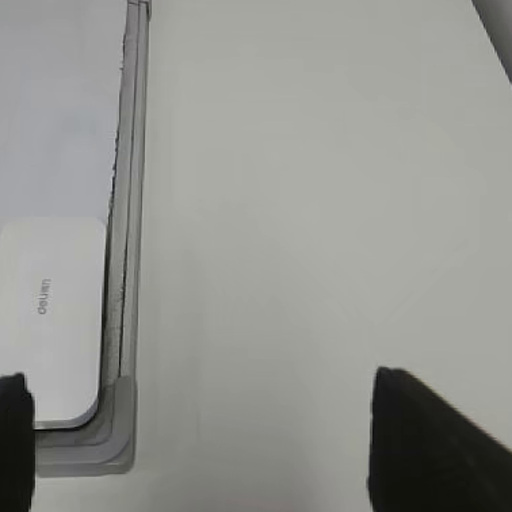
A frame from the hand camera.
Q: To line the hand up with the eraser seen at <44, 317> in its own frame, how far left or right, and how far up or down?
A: Go 0.078 m to the left and 0.089 m down.
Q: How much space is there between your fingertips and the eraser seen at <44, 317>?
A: 0.241 m in a straight line.
